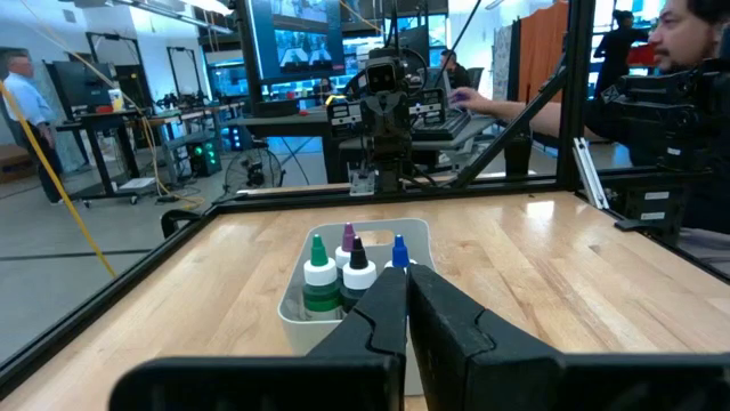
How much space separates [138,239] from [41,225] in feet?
4.568

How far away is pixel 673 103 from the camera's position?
2.479ft

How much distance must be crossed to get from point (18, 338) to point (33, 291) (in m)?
0.583

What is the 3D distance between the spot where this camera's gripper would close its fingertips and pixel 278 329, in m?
0.330

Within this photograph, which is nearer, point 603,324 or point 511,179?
point 603,324

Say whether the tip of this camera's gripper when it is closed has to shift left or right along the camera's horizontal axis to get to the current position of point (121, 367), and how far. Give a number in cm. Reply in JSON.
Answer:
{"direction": "left", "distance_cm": 25.6}

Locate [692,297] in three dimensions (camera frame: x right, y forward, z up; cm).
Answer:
(34.6, 38.9, -9.3)

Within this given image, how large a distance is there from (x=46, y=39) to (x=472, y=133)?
18.298ft

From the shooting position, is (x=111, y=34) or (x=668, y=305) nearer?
(x=668, y=305)

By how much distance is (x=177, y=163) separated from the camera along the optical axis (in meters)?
4.665

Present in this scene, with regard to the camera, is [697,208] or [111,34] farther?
[111,34]

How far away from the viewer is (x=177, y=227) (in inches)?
28.72

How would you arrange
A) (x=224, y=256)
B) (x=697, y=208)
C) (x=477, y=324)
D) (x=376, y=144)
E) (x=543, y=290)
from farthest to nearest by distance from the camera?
(x=697, y=208)
(x=376, y=144)
(x=224, y=256)
(x=543, y=290)
(x=477, y=324)

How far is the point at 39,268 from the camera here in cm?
260.9

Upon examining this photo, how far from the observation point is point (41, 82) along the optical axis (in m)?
4.265

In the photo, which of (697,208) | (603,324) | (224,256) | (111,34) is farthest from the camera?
(111,34)

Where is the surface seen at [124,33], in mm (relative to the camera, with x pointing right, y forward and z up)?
(-3205, 4821, 2322)

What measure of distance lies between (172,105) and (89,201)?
151.8 cm

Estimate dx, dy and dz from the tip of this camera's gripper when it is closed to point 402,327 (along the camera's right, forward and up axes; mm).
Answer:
(-4, -41, -3)

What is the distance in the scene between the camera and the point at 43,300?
7.080 ft

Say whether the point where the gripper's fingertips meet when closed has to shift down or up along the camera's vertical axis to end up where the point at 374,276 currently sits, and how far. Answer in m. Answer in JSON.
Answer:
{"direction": "down", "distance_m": 0.036}

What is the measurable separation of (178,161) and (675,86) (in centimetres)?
500.3

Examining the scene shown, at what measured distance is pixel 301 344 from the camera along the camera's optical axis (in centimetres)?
29.0

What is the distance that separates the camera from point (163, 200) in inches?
161.84

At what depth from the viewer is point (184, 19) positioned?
4911mm

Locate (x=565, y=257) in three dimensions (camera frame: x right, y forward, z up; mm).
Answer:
(265, 493, -64)

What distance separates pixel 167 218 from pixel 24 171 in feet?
20.880
